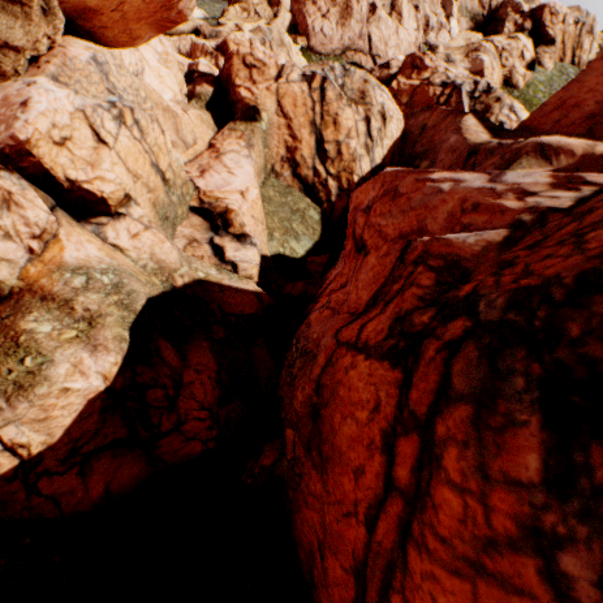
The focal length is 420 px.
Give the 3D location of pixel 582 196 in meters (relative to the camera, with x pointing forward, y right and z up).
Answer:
(7.63, 5.06, 1.86)

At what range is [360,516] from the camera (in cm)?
714

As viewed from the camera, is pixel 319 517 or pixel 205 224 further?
pixel 205 224

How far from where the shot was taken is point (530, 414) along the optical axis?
471 cm

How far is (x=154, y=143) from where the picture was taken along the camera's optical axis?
16098 millimetres

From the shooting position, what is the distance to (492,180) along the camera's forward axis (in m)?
8.95

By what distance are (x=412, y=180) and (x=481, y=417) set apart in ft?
22.0

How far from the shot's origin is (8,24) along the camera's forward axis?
12.9 meters

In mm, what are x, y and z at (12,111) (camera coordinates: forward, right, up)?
(12111, -8110, 5290)

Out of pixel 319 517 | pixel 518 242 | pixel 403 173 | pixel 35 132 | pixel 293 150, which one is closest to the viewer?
pixel 518 242

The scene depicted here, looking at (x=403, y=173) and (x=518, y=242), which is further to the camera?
(x=403, y=173)

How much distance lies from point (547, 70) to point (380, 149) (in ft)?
124

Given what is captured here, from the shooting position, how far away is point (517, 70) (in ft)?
157

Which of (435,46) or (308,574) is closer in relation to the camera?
(308,574)

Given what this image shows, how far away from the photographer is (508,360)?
16.7 feet

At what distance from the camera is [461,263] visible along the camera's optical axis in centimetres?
747

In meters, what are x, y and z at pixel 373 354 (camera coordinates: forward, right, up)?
(7.89, 1.38, -1.04)

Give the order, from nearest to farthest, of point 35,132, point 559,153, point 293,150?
point 35,132, point 559,153, point 293,150

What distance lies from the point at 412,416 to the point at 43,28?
1576 cm

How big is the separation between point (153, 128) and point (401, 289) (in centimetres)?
1264

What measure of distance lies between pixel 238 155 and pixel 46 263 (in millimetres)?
13551

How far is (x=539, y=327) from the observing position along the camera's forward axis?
517 centimetres

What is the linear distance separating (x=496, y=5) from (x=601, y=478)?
66465mm
